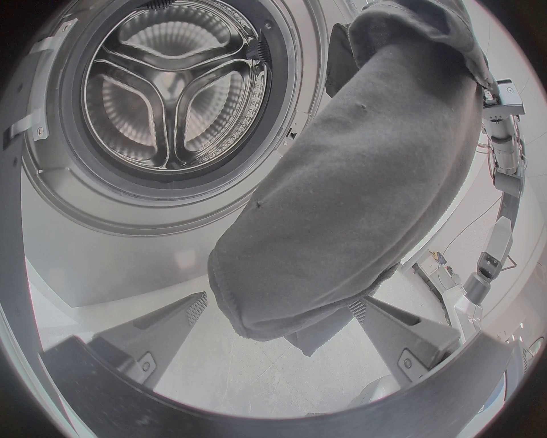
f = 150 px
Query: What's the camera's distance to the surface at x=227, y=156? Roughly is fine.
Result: The z-distance from the camera to the surface at x=227, y=156 is 0.29 metres.
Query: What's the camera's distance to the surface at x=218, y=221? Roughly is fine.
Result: The z-distance from the camera to the surface at x=218, y=221 is 0.31 metres.
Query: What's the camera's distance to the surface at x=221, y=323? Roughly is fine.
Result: The z-distance from the camera to the surface at x=221, y=323 is 0.35 metres.
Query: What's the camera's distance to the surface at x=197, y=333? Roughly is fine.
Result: The z-distance from the camera to the surface at x=197, y=333 is 0.30 metres.
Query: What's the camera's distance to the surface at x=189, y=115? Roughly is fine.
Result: The z-distance from the camera to the surface at x=189, y=115 is 0.34 metres.
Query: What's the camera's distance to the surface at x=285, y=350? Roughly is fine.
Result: The z-distance from the camera to the surface at x=285, y=350 is 0.36 metres.
